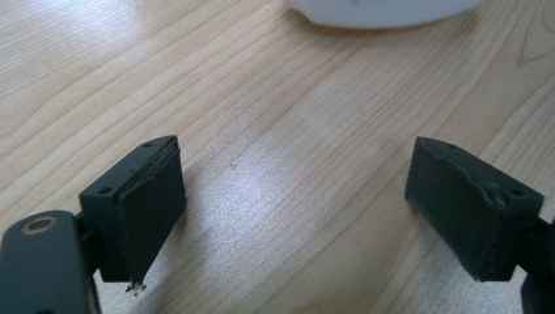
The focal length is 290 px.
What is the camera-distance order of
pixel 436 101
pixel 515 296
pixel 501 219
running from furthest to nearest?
pixel 436 101, pixel 515 296, pixel 501 219

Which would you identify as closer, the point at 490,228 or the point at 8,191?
the point at 490,228

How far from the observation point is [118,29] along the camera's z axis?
134 millimetres

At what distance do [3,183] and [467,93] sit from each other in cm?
18.7

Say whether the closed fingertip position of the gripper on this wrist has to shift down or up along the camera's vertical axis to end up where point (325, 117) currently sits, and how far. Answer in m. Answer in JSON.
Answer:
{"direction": "up", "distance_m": 0.018}

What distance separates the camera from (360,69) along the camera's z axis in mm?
127

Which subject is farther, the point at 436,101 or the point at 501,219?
the point at 436,101

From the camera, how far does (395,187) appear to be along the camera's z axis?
0.344ft

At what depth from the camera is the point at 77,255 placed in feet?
0.17

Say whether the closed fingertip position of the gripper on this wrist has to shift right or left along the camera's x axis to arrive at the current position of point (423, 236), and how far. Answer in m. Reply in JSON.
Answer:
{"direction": "right", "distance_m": 0.041}

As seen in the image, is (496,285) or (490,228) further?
(496,285)

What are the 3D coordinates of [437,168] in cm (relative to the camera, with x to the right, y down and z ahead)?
(4.4, 0.3, 7.8)

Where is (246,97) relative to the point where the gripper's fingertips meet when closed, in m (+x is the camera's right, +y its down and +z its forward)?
(-0.023, -0.027, 0.008)

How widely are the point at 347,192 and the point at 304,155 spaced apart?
0.02 meters

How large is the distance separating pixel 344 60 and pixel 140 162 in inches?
3.86

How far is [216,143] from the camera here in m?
0.11

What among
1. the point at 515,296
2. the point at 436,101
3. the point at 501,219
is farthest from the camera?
the point at 436,101

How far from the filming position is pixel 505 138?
0.375 ft

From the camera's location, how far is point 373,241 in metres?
0.10

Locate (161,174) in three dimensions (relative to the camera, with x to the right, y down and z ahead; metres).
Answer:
(-0.031, 0.005, 0.077)

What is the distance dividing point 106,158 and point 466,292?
0.13m

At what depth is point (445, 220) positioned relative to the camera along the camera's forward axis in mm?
77

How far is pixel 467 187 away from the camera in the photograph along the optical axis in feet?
0.22

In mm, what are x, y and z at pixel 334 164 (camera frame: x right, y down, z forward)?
(22, 3, 108)

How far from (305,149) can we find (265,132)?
1.7 centimetres

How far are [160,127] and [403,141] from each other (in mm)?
97

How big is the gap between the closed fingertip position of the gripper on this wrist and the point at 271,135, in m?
0.02
